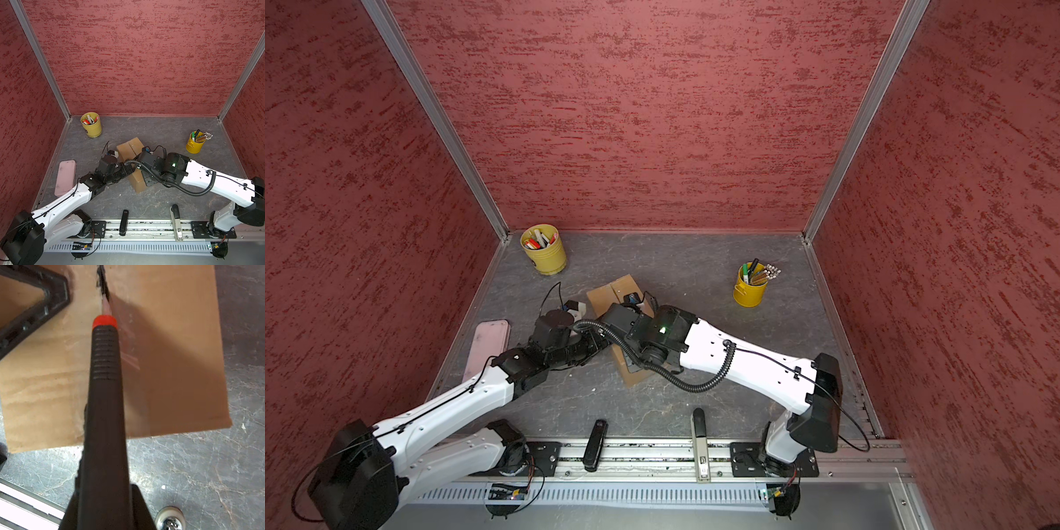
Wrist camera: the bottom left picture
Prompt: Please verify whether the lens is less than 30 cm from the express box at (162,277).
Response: Yes.

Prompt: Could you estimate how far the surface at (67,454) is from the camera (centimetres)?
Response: 29.9 cm.

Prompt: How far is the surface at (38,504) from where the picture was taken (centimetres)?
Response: 30.4 cm.

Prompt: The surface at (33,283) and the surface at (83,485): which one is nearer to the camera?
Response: The surface at (83,485).

